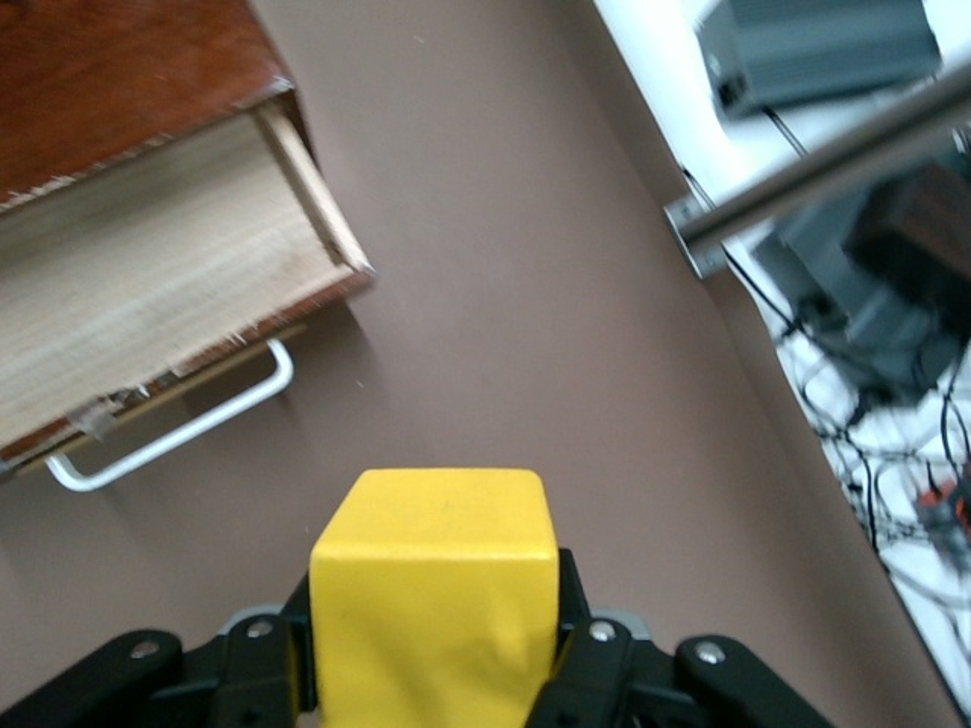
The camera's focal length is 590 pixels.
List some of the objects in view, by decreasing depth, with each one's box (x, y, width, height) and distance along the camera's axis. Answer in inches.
- black cable: [872, 463, 57, 80]; 25.2 in
- gray metal box: [754, 188, 211, 217]; 23.7 in
- gray metal box: [696, 0, 245, 117]; 23.0 in
- brown wooden drawer cabinet: [0, 0, 372, 475]; 16.7 in
- metal pole: [672, 62, 299, 216]; 16.0 in

